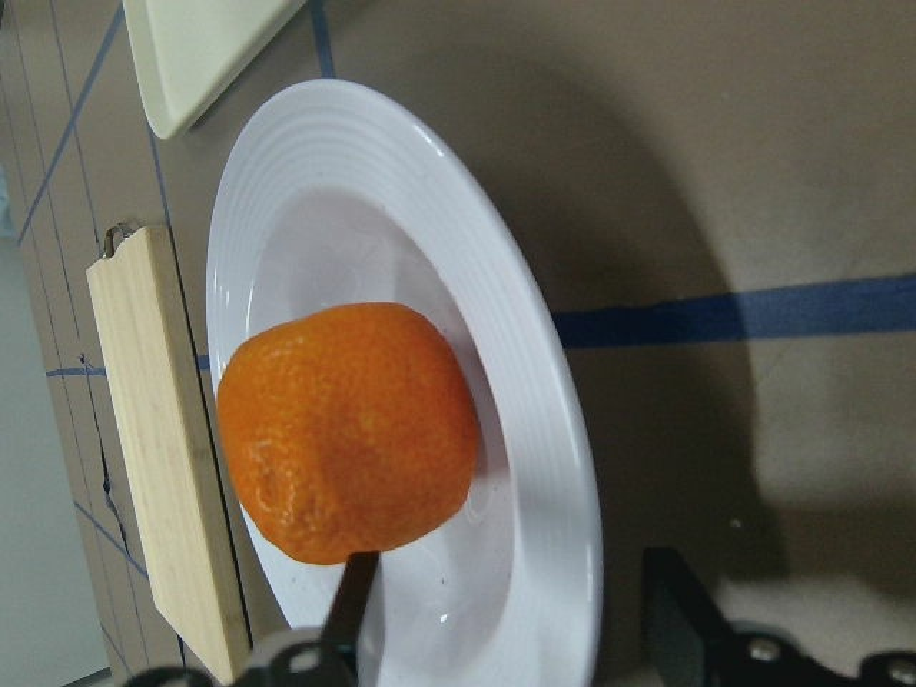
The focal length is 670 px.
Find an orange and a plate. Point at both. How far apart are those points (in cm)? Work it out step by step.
Orange: pixel (351, 432), depth ≈ 16.0 cm
Plate: pixel (348, 206), depth ≈ 20.1 cm
Gap across the image ≈ 6.3 cm
Depth gap = 20.1 − 16.0 = 4.1 cm
Straight-line distance = √(gap across the image² + depth gap²) = √(6.3² + 4.1²) = 7.5 cm
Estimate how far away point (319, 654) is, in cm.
10.9
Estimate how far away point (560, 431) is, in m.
0.13
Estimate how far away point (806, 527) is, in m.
0.13
